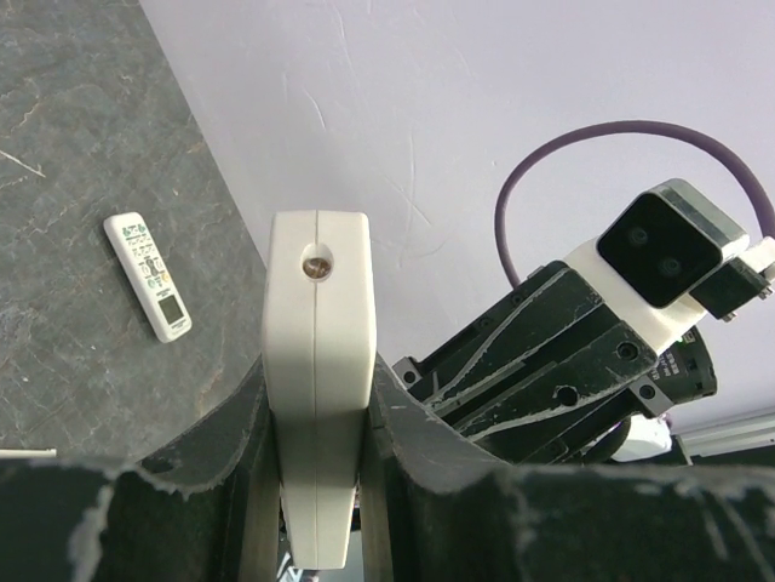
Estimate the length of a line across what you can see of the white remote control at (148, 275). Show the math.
Real size ~ 13.0 cm
Edges: (119, 215), (177, 336)
Size in pixels = sqrt((177 - 119)**2 + (336 - 215)**2) = 134 px
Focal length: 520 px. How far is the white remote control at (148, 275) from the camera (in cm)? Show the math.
Distance = focal length * real size / size in pixels = 520 * 13.0 / 134 = 50.4 cm
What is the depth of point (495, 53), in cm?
69.4
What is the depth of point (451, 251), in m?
0.782
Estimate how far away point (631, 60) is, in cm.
65.8
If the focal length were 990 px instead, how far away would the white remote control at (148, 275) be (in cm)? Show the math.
Distance = focal length * real size / size in pixels = 990 * 13.0 / 134 = 96.0 cm
